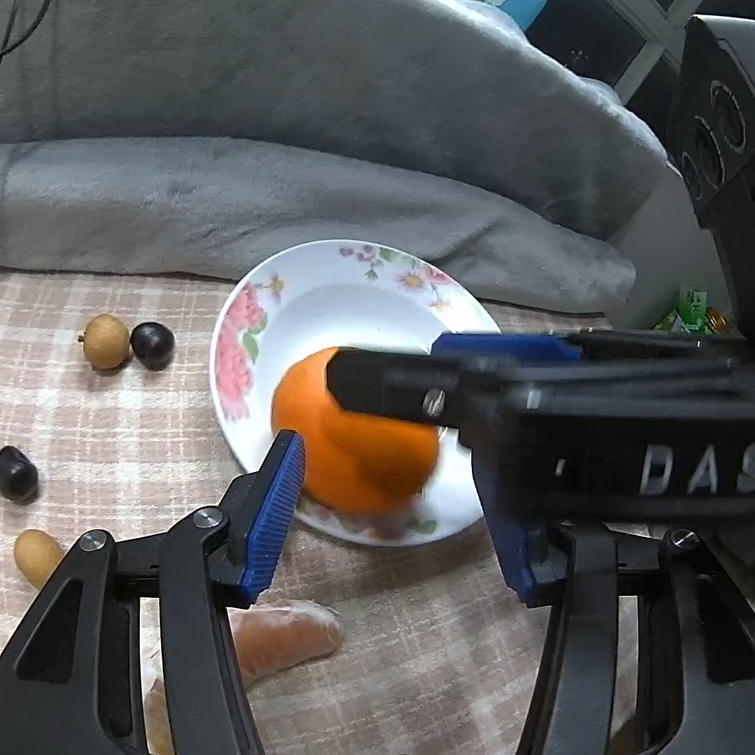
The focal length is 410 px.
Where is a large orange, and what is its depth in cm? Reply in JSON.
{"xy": [366, 466], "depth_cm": 12.8}
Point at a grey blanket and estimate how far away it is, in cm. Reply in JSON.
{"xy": [231, 35], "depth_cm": 16.9}
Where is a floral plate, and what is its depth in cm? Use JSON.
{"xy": [319, 295], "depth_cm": 24.0}
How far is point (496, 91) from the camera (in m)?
0.242
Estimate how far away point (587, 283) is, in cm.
36.2
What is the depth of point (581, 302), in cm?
37.1
